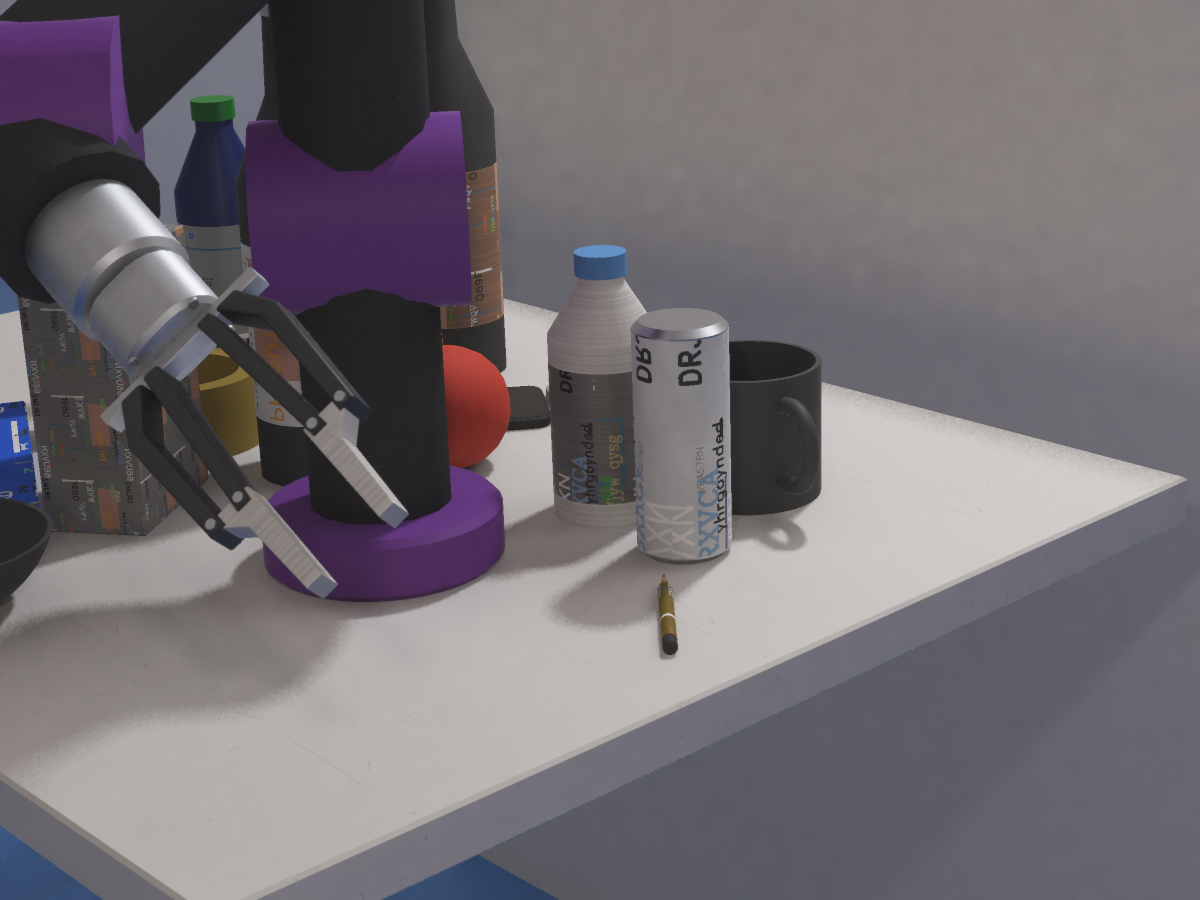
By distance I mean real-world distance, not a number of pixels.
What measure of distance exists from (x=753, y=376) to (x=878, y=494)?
10.7 cm

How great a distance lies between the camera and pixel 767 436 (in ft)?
4.017

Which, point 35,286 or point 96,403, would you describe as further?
point 96,403

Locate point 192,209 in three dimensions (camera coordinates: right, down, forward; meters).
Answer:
(-0.279, -0.164, 1.454)

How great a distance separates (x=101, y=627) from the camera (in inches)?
43.94

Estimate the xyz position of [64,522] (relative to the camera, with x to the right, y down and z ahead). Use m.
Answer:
(-0.314, 0.043, 1.248)

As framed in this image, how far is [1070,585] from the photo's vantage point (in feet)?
5.045

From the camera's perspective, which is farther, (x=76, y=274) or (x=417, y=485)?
(x=417, y=485)

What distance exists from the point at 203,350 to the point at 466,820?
0.765 ft

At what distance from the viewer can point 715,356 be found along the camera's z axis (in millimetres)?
1135

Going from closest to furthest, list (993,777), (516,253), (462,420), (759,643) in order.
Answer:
1. (759,643)
2. (462,420)
3. (993,777)
4. (516,253)

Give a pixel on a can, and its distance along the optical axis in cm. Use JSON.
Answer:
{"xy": [682, 435], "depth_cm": 114.2}

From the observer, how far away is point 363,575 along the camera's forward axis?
3.697ft

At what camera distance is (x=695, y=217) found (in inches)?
68.21

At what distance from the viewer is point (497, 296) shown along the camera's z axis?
4.948ft

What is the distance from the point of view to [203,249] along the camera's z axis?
1460 millimetres

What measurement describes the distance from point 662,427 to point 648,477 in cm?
3.2

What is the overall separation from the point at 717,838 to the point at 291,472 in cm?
74.9
